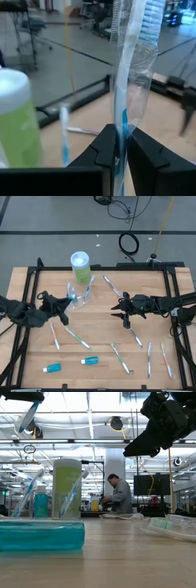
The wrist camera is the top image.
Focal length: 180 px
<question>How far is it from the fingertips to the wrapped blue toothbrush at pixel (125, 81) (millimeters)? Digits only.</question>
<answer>32</answer>
